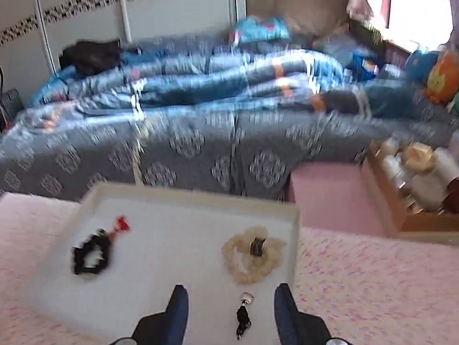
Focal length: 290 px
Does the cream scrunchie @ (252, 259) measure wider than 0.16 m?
No

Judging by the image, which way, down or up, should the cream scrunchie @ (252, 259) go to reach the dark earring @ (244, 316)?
Down

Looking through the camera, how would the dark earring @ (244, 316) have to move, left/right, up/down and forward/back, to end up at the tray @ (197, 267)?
Left 0.056 m, up 0.044 m, forward 0.058 m

